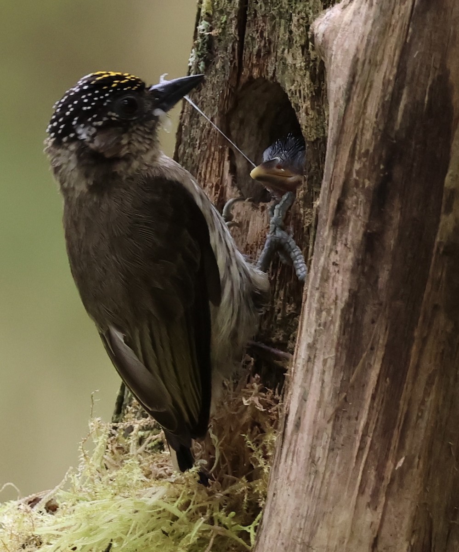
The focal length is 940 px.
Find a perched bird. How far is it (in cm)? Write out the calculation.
Pixel: (150, 253)
Endpoints: (95, 74), (191, 463)
Size in pixels = sqrt((191 - 95)^2 + (463 - 74)^2) = 401 px
True size ≈ 8.4 cm
Depth = focal length * true size / size in pixels = 940 * 8.4 / 401 = 19.7 cm
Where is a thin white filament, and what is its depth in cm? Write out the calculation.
Pixel: (218, 129)
Endpoints: (184, 96), (255, 166)
Size in pixels = sqrt((255 - 184)^2 + (166 - 96)^2) = 100 px
True size ≈ 2.2 cm
Depth = focal length * true size / size in pixels = 940 * 2.2 / 100 = 20.7 cm
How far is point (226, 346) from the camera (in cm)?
20.3
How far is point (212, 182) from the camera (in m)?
0.215
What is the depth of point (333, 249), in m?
0.152
